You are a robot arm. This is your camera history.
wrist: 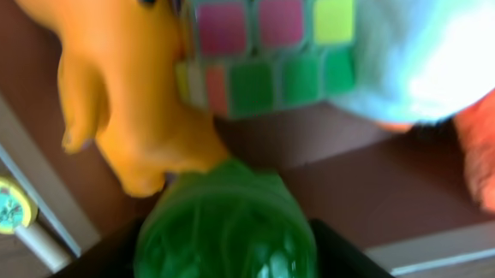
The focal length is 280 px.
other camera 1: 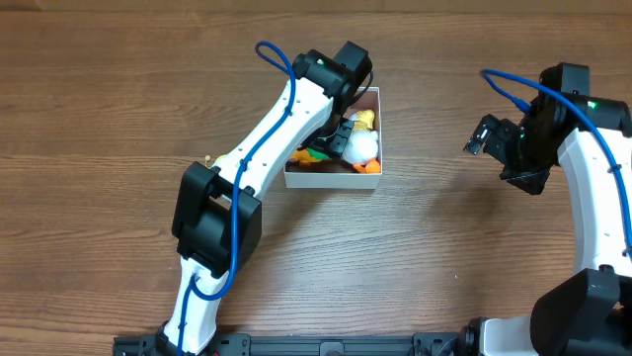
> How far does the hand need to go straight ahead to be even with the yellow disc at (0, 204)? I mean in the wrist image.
Approx. 9.4 cm
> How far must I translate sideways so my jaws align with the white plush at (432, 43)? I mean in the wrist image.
Right: 6.4 cm
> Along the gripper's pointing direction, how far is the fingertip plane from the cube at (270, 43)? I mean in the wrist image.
Approx. 1.6 cm
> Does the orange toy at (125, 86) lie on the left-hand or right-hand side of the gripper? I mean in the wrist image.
Left
